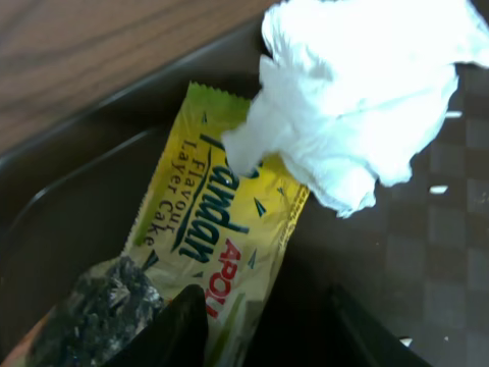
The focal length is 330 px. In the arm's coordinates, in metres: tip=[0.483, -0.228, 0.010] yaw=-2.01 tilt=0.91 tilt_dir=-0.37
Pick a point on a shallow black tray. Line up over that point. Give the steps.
Shallow black tray: at (36, 222)
Spot straight below the gripper: (262, 303)
Gap right in the image ≈ -0.087 m
Gap up in the image ≈ 0.030 m
Image right, in the arm's axes = (cos(yaw), sin(yaw)) = (cos(-2.01), sin(-2.01)) = (-0.425, -0.905)
Image up, in the arm's axes = (-sin(yaw), cos(yaw)) = (0.905, -0.425)
Move = gap right × image right + gap up × image up = -0.087 × (-0.425, -0.905) + 0.030 × (0.905, -0.425) = (0.064, 0.066) m
Goal = tip + move = (0.483, -0.228) + (0.064, 0.066) = (0.547, -0.162) m
Length of the move = √(0.064² + 0.066²) = 0.092 m
Already lined up (within 0.02 m)? 0.092 ≥ 0.02, so no
